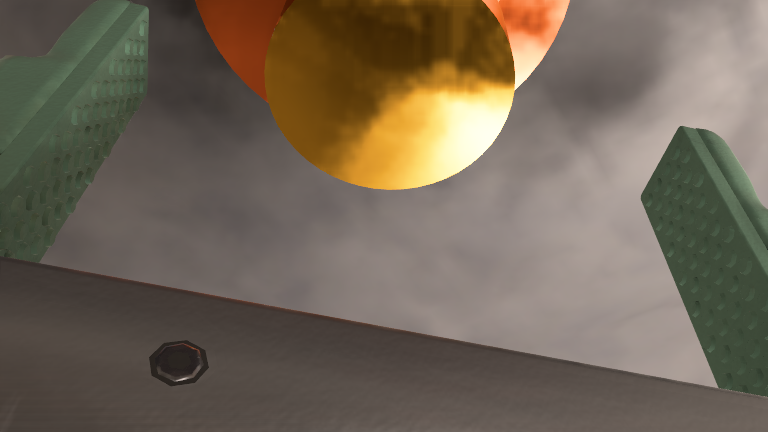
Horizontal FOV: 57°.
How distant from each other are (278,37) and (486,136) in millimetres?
45

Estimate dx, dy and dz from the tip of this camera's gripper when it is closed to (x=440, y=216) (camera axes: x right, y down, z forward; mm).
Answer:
(10, 23, 50)

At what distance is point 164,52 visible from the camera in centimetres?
17.4

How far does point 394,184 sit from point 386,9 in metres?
0.038

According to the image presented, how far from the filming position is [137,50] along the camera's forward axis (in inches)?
5.30

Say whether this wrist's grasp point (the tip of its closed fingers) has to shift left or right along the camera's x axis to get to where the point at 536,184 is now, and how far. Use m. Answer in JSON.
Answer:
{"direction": "right", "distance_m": 0.035}

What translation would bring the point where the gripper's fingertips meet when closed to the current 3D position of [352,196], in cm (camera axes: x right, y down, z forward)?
(-1.5, 1.7, 4.7)

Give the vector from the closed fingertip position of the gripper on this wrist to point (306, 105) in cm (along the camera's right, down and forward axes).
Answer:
(-2.1, 0.1, -1.1)

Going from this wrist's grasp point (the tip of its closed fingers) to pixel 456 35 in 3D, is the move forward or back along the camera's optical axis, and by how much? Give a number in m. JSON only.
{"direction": "back", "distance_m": 0.021}

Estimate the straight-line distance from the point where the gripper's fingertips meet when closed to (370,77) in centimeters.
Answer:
1.8

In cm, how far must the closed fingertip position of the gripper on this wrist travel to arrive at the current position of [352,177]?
2.0

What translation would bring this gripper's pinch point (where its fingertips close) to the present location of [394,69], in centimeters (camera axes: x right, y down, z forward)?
(-0.4, -0.5, -1.6)

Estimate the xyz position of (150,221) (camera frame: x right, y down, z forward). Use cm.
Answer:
(-6.8, 0.2, 20.6)

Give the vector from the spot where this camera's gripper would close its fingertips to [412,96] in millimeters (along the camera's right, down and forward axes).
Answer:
(-1, 0, -13)

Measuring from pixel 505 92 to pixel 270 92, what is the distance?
0.045 m

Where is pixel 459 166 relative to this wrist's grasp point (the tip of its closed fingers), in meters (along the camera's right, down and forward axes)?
(0.009, 0.013, -0.004)

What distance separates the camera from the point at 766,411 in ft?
0.231

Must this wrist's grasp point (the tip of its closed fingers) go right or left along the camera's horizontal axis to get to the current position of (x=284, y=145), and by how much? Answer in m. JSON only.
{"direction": "left", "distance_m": 0.033}

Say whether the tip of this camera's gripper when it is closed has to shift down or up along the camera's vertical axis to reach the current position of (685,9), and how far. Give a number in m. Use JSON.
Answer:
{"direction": "up", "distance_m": 0.024}

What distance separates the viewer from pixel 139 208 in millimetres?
204
